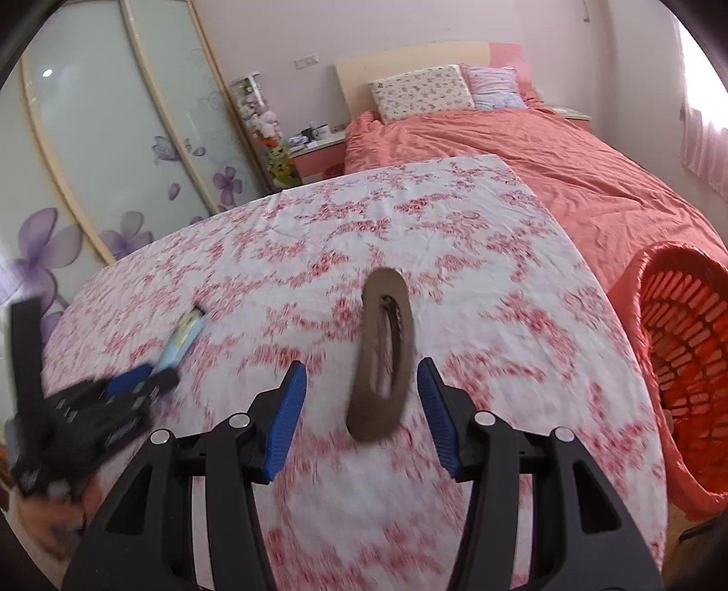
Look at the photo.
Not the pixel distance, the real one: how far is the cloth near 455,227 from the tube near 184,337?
0.259 m
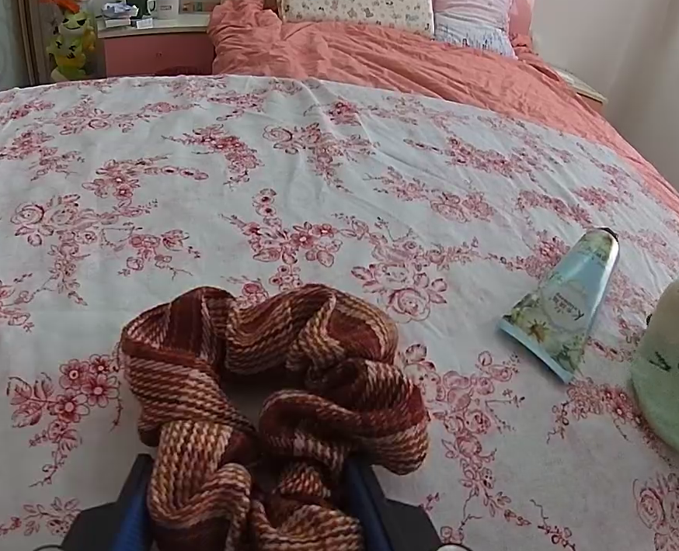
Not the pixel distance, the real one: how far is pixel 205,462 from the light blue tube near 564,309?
0.159 m
